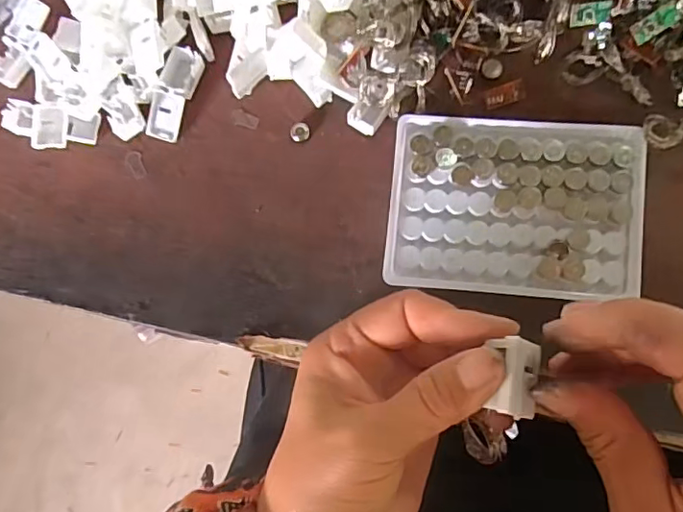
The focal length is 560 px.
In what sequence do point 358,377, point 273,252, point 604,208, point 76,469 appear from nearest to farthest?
point 358,377 < point 604,208 < point 273,252 < point 76,469

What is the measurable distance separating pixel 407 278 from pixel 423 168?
2.34 inches

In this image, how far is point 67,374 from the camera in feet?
3.500

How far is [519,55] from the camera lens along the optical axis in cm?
32.5

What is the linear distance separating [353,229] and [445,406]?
0.151 m

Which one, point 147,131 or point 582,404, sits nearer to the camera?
point 582,404

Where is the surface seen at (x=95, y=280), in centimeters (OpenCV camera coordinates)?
(-14.7, 1.6, 33.9)

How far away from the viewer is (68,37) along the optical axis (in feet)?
1.153

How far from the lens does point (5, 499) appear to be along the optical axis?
1056 mm

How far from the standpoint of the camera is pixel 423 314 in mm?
213

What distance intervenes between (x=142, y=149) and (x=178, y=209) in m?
0.044

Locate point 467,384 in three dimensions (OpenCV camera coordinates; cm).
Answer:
(4.4, 4.4, 18.8)

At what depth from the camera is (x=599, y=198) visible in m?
0.287

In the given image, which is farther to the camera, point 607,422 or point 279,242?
point 279,242

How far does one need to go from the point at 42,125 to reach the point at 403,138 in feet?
0.708

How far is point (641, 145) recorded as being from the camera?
0.954 ft

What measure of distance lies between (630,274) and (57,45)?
35.3 cm

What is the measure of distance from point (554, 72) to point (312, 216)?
6.36 inches

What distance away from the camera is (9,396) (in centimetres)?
108.8

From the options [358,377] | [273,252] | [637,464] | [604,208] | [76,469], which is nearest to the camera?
[637,464]

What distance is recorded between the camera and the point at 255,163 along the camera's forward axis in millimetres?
334

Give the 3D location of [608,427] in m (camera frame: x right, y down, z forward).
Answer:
(0.086, 0.055, 0.174)

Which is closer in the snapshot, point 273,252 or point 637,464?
point 637,464
